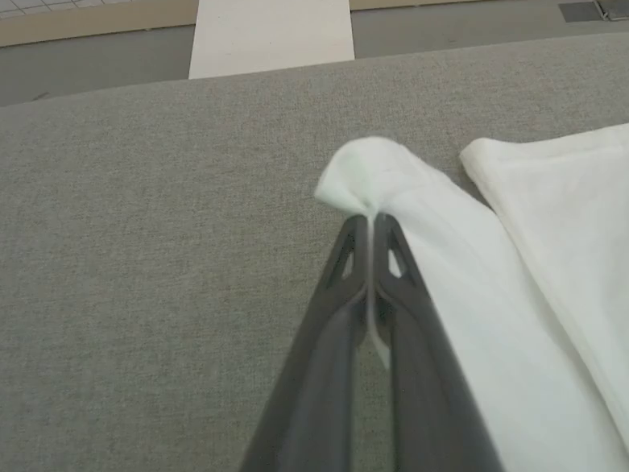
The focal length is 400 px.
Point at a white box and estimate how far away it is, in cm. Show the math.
Pixel: (271, 6)
Edges: (197, 15), (349, 0)
Size in pixels = sqrt((349 - 197)^2 + (15 - 0)^2) = 153 px
Physical size: about 22.5 cm
Distance from the camera = focal length * physical size / size in pixels = 400 * 22.5 / 153 = 58.8 cm
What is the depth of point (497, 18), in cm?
75.4
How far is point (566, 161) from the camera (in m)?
0.193
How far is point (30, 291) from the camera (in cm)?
18.1
